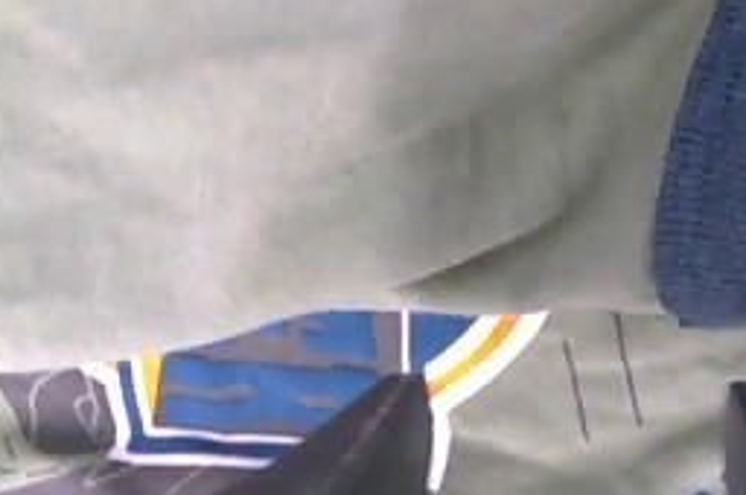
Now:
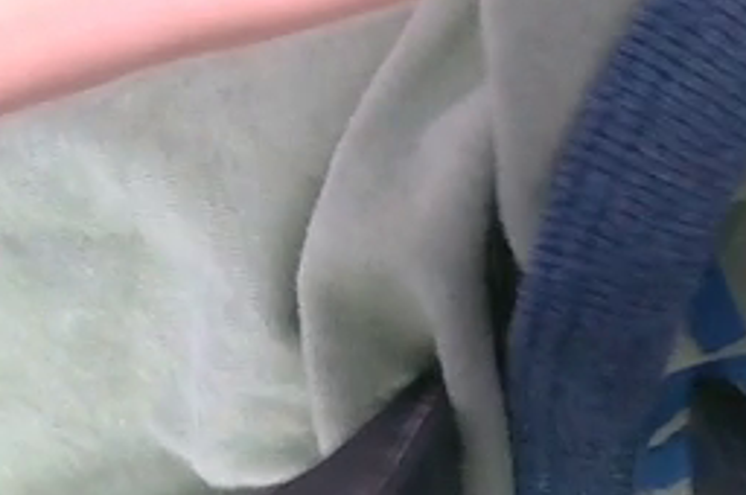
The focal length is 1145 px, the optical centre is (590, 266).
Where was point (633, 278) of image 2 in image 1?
moved
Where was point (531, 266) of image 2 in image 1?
moved
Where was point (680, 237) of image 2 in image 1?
moved
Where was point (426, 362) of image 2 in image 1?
moved
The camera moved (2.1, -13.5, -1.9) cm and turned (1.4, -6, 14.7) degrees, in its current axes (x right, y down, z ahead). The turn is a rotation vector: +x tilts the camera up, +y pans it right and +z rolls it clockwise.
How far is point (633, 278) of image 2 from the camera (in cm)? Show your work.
In image 1: it moved, so can't triangulate
Estimated depth ≈ 12.6 cm
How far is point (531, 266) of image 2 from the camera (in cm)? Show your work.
In image 1: it moved, so can't triangulate
Estimated depth ≈ 12.6 cm
